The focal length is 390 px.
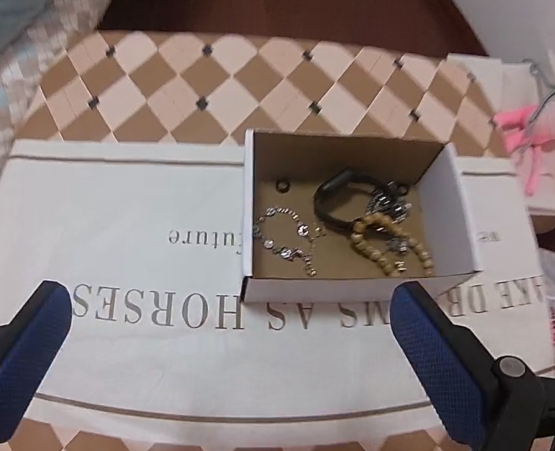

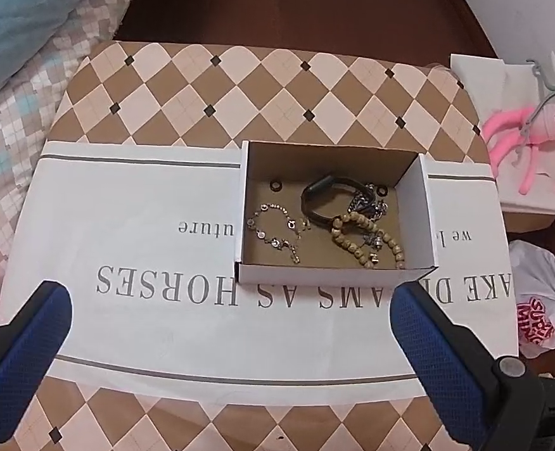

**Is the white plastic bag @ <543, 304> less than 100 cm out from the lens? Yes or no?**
yes

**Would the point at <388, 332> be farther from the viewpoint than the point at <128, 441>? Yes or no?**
yes

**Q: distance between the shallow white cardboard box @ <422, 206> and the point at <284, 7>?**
around 109.4 cm

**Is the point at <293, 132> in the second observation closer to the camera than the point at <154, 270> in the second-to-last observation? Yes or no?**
no

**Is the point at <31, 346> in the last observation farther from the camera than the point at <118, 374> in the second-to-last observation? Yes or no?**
no

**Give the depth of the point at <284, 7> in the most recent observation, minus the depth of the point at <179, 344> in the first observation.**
88.8 cm

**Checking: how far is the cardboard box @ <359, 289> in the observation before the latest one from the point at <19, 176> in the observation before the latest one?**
around 33.2 cm

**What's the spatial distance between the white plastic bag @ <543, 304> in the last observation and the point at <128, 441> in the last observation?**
around 79.8 cm

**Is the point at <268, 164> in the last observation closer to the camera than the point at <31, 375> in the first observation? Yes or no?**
no

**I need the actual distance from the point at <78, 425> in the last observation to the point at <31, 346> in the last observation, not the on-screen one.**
around 30.5 cm

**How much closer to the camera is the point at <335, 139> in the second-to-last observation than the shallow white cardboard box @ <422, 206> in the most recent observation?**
5.4 cm

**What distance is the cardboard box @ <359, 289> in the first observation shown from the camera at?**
around 27.8 cm

